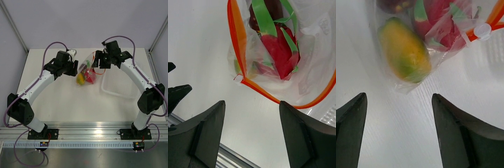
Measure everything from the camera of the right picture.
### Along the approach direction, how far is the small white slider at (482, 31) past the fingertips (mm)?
66 mm.

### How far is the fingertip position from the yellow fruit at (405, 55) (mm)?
125 mm.

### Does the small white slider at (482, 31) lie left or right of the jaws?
Right.

